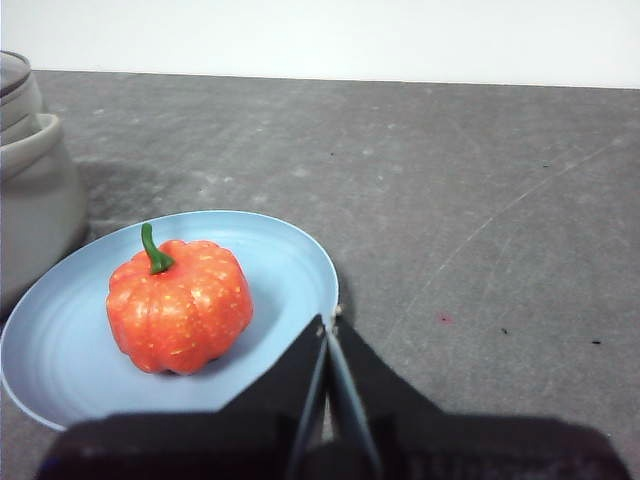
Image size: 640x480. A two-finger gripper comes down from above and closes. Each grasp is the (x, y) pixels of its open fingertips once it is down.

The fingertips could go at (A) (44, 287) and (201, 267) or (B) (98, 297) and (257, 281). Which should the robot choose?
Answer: B

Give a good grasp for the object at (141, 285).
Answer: [[91, 317], [252, 266]]

